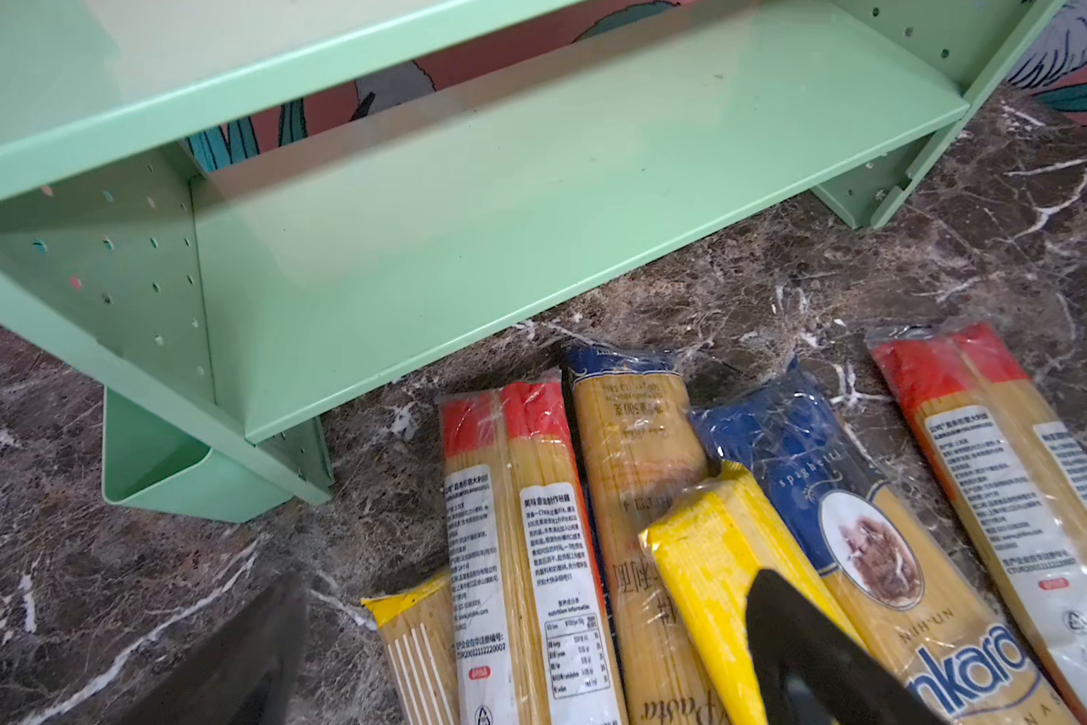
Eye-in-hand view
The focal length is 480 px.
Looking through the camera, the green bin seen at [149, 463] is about 28 cm away.
